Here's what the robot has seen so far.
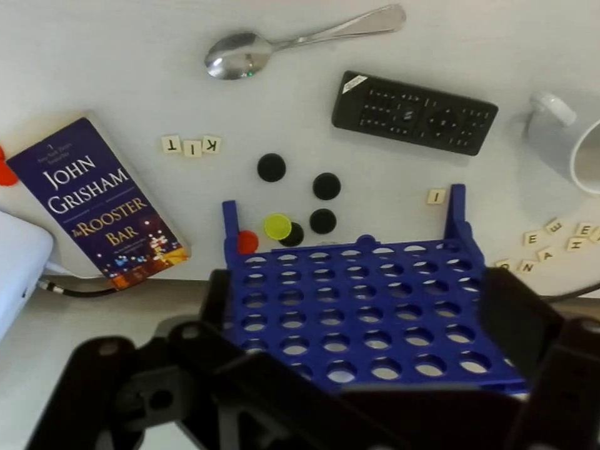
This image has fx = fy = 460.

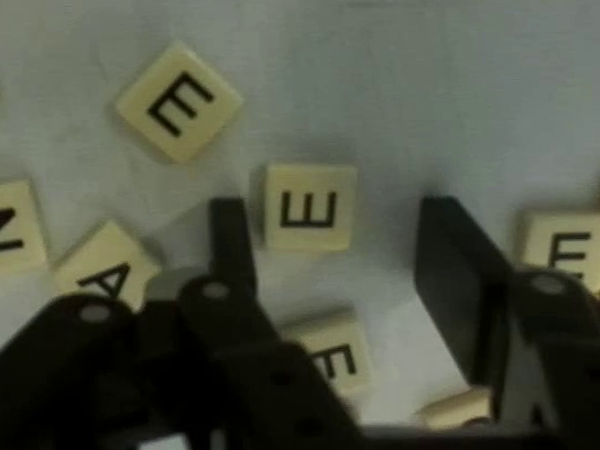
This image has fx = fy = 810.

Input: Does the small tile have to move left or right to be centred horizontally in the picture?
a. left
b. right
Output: b.
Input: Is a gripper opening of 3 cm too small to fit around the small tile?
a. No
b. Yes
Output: a.
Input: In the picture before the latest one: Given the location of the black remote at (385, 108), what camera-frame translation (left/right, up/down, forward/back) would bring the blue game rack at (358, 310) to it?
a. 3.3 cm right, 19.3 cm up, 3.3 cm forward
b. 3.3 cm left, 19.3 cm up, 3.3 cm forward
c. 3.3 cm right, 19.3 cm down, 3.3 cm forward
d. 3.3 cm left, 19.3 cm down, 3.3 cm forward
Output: a.
